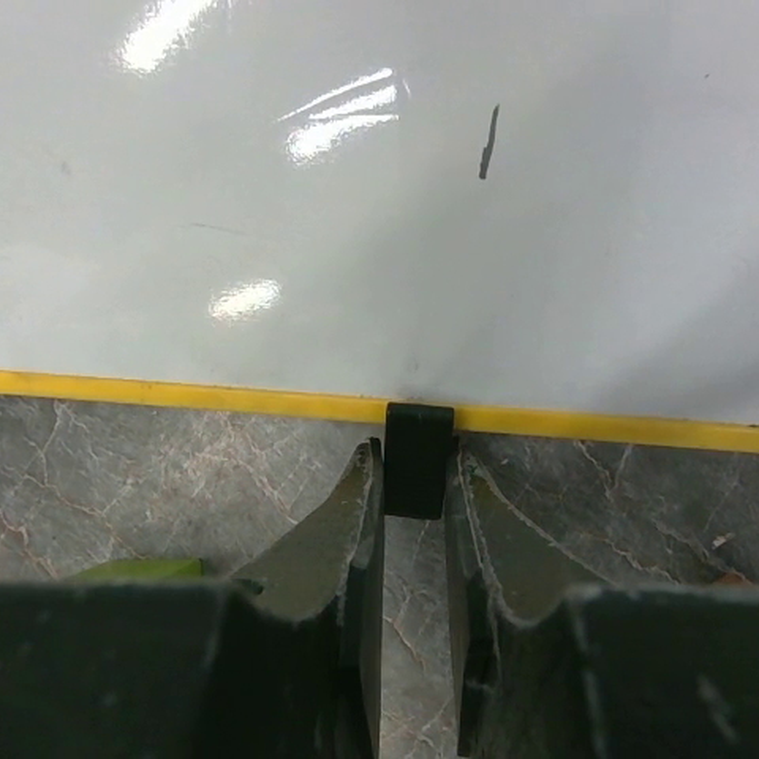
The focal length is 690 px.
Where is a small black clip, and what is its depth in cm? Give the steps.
Pixel: (418, 440)
Opposite edges: (415, 517), (423, 405)
Apparent span = sqrt((423 - 415)^2 + (517 - 405)^2) = 112 px
True span ≈ 2.5 cm
Depth = focal length * true span / apparent span = 690 * 2.5 / 112 = 15.4 cm
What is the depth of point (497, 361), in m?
0.153
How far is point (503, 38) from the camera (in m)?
0.137
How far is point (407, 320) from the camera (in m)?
0.152
